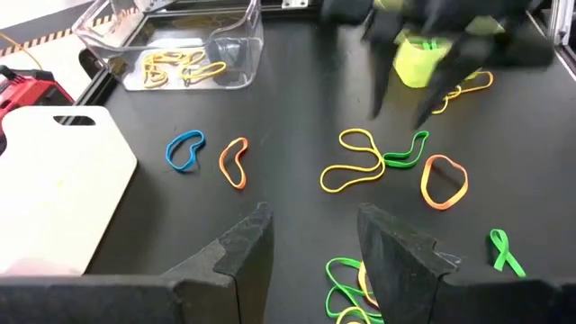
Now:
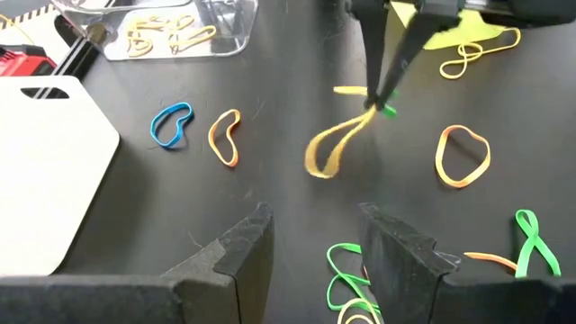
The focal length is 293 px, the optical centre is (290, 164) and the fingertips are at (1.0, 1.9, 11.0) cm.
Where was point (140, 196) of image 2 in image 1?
[156, 215]
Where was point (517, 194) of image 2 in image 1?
[492, 217]
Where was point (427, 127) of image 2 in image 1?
[415, 156]
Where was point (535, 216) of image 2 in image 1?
[505, 234]
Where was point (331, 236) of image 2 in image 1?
[330, 249]
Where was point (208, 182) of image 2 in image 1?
[218, 202]
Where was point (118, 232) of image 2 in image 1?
[135, 247]
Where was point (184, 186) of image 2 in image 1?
[196, 206]
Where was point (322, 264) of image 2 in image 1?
[321, 276]
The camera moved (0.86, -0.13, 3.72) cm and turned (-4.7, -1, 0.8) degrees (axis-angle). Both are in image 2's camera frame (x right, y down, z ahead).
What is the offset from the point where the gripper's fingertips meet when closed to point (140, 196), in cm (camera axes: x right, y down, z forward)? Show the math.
In image 1: (156, 215)
Lens distortion: small
Without the rotation = (156, 215) rotated by (4.7, 1, -0.8) degrees = (164, 192)
Shift in x = 164 - 140 = 24 px
Pixels from centre = 164 - 290 = -126 px
Depth = (focal length * move right - pixels from centre * move ahead) / shift = (293 * 0.86 - (-126) * 3.72) / 24 = (251.98 - (-468.72)) / 24 = 720.7 / 24 = 30.0 cm
Right of the camera = (x - centre x) * depth / focal length = (140 - 290) * 30.0 / 293 = -15.4 cm
Down from the camera = (y - centre y) * depth / focal length = (196 - 164) * 30.0 / 293 = 3.3 cm
From the fingertips = (right, down, depth) - fingertips = (-15.4, 3.3, 30.0) - (1.0, 1.9, 11.0) = (-16.4, 1.4, 19.0) cm
If I closed now, would that point be between the fingertips? no
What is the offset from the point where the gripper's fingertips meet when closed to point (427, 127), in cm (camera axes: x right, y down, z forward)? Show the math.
In image 1: (415, 156)
Lens distortion: small
Without the rotation = (415, 156) rotated by (4.7, 1, -0.8) degrees = (422, 130)
Shift in x = 422 - 427 = -5 px, too small to triangulate
Estimated depth ≈ 30.8 cm
Right of the camera ≈ 14.6 cm
Down from the camera ≈ -4.0 cm
From the fingertips = (right, down, depth) - fingertips = (14.6, -4.0, 30.8) - (1.0, 1.9, 11.0) = (13.6, -5.9, 19.8) cm
If I closed now, would that point be between the fingertips? no
